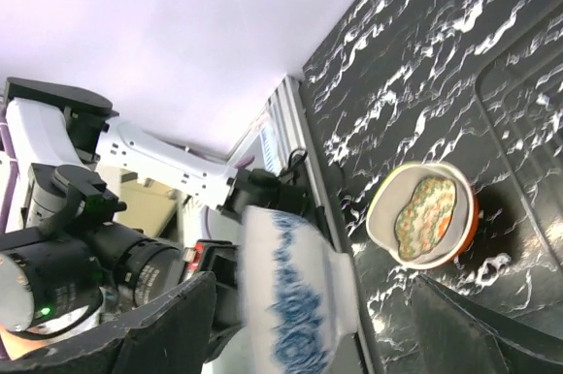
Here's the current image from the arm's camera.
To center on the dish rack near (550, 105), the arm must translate right.
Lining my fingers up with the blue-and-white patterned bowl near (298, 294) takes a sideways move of 0.6 centimetres left.
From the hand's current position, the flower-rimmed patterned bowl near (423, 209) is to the right.
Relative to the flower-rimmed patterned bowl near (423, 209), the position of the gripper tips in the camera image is lower.
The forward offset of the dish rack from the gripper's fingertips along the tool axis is 26.2 centimetres.
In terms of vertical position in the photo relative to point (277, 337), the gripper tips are further up.
